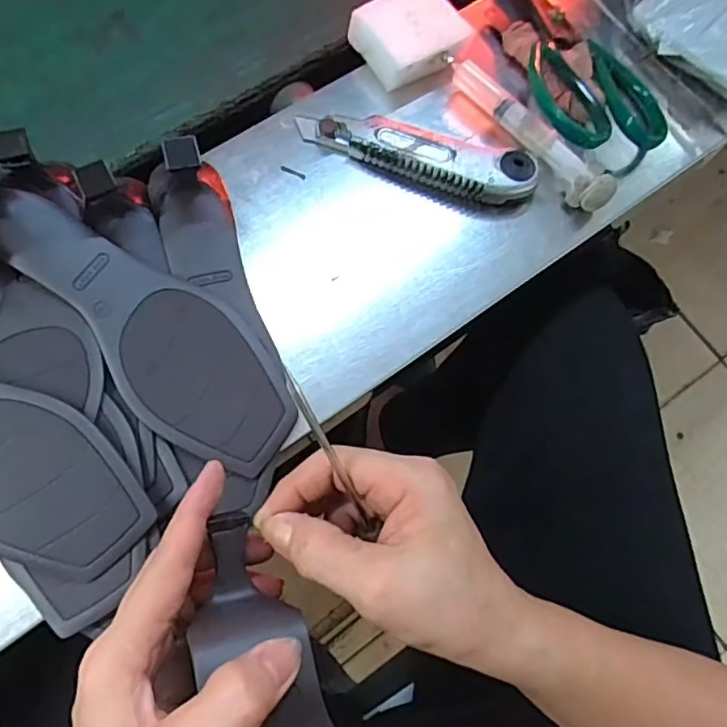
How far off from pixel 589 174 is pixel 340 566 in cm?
29.8

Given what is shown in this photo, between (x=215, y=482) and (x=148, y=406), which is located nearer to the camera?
(x=215, y=482)

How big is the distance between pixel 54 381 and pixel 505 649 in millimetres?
266

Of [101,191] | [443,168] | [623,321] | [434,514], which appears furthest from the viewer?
[623,321]

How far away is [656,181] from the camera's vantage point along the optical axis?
42.3 cm

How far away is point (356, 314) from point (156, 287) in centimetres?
12.2

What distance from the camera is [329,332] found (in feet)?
1.207

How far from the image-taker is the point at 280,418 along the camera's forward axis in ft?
1.122

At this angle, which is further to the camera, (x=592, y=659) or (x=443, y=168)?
(x=443, y=168)

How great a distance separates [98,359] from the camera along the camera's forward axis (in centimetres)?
33.4

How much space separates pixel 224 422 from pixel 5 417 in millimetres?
113

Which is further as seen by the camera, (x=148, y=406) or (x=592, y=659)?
(x=148, y=406)

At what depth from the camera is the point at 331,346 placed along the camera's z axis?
0.366 metres

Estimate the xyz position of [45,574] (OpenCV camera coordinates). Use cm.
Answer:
(-16.2, 10.7, 29.9)

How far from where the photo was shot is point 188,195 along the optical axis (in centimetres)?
37.6

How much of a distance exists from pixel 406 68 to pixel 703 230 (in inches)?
54.81

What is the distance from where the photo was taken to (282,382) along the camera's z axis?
1.144 ft

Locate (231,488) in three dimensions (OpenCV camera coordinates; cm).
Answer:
(-7.3, 7.0, 32.8)

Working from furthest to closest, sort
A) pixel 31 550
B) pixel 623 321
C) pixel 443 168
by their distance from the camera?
1. pixel 623 321
2. pixel 443 168
3. pixel 31 550

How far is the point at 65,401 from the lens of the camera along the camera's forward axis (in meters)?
0.321

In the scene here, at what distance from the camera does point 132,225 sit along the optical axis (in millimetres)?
369

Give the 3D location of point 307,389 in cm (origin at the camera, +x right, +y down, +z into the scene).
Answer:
(-3.4, 1.5, 35.4)

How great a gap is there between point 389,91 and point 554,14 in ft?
0.447
